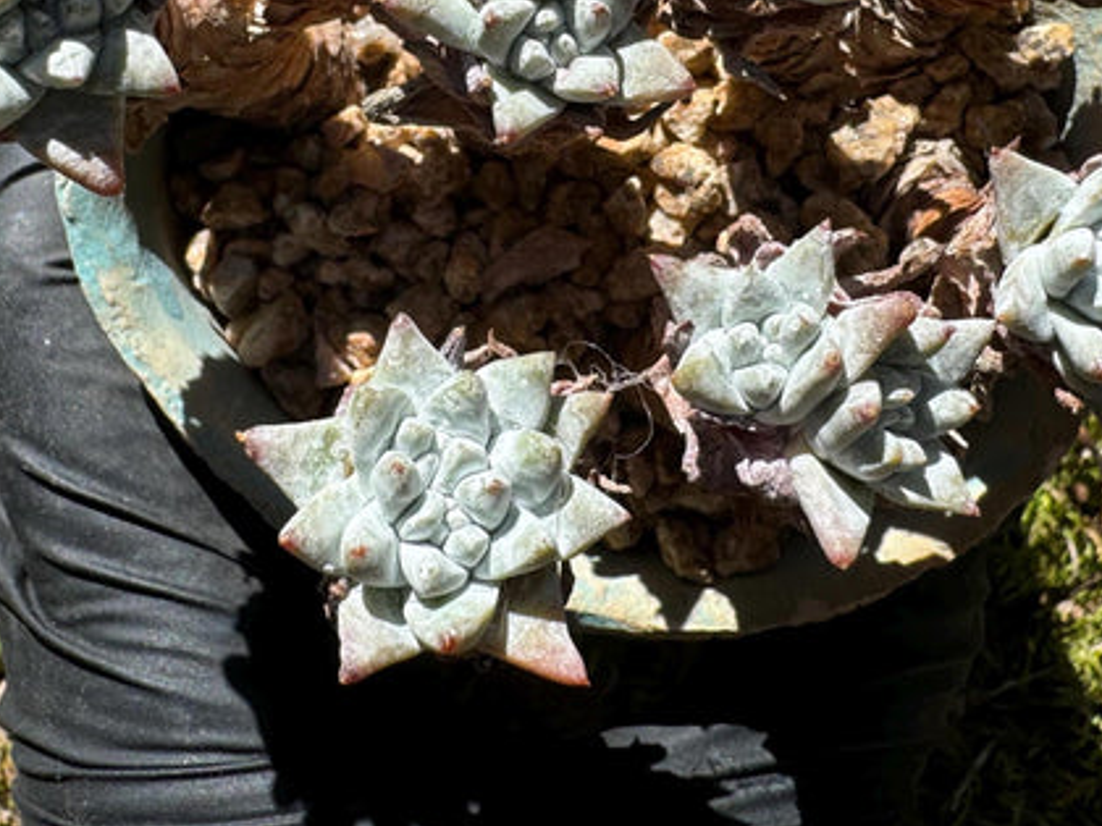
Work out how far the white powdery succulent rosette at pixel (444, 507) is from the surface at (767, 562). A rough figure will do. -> 8 centimeters
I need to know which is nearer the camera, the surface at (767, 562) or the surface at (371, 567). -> the surface at (371, 567)
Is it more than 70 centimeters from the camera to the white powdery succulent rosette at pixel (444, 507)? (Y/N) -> N
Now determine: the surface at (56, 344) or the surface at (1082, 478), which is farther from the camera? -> the surface at (1082, 478)
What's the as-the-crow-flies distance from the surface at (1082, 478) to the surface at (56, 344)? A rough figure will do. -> 18 centimeters
